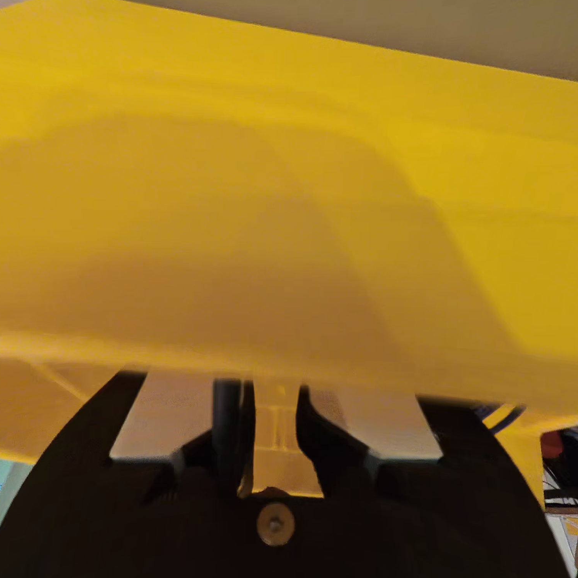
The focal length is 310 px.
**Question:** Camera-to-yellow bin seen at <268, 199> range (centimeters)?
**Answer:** 4.5

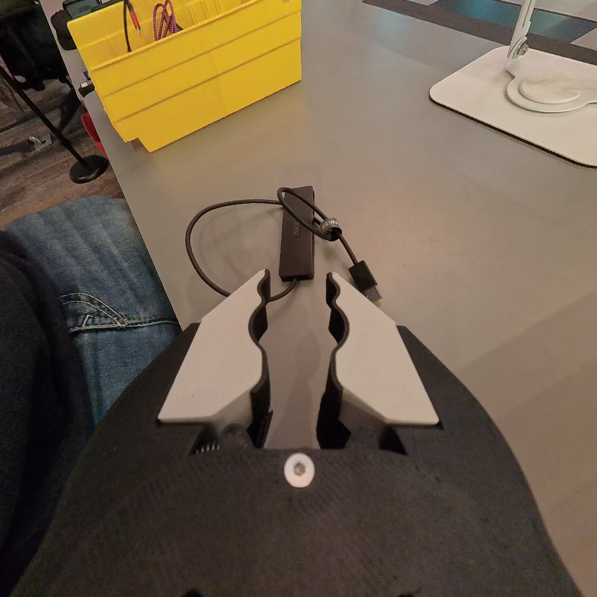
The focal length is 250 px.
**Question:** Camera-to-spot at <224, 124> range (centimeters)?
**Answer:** 37.5

